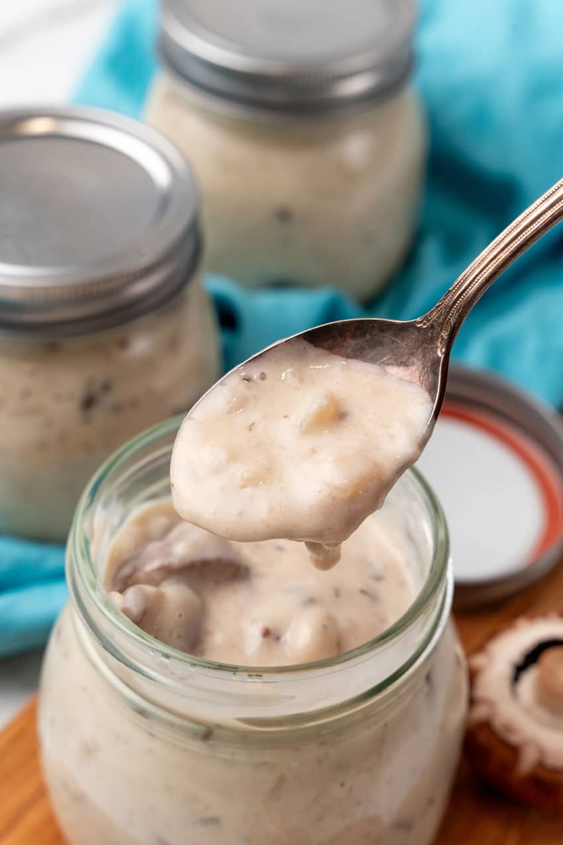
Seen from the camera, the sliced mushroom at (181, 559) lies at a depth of 0.337 meters.
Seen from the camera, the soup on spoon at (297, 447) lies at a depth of 0.315 meters.
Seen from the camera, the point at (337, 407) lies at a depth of 0.321 meters.
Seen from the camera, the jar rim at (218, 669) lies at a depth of 0.299 meters.
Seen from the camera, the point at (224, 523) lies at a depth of 0.304 meters.
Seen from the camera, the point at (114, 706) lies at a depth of 0.324 meters.
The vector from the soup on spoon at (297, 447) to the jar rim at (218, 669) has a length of 0.043 meters.
